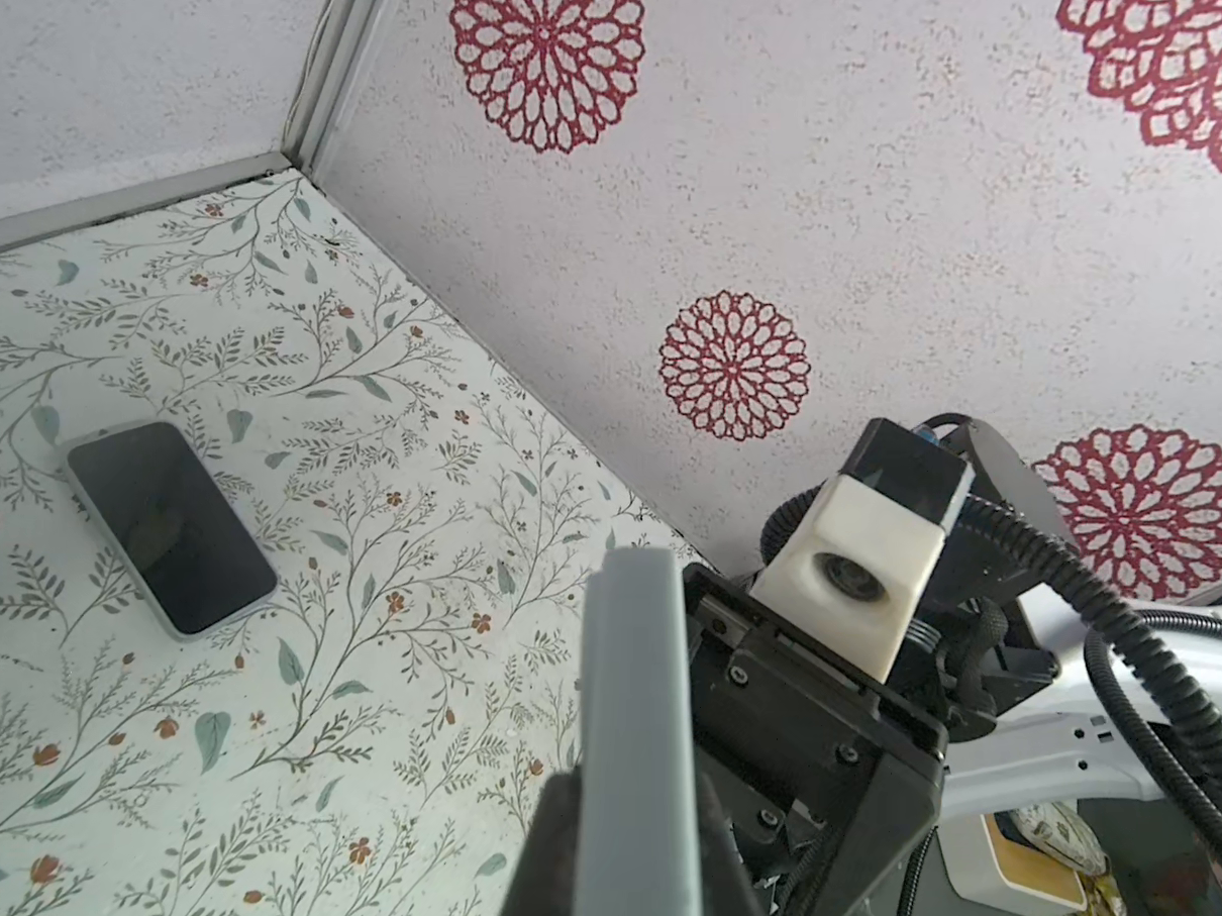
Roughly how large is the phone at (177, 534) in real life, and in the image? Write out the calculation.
Physical span ≈ 15.2 cm
Opposite edges: (107, 430), (233, 617)
Apparent span = sqrt((233 - 107)^2 + (617 - 430)^2) = 225 px
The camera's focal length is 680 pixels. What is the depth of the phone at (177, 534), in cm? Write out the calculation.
Depth = focal length * physical span / apparent span = 680 * 15.2 / 225 = 45.9 cm
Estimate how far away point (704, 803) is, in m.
0.084
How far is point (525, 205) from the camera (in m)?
0.763
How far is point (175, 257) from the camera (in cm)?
60.0
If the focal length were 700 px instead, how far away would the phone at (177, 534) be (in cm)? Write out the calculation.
Depth = focal length * physical span / apparent span = 700 * 15.2 / 225 = 47.3 cm
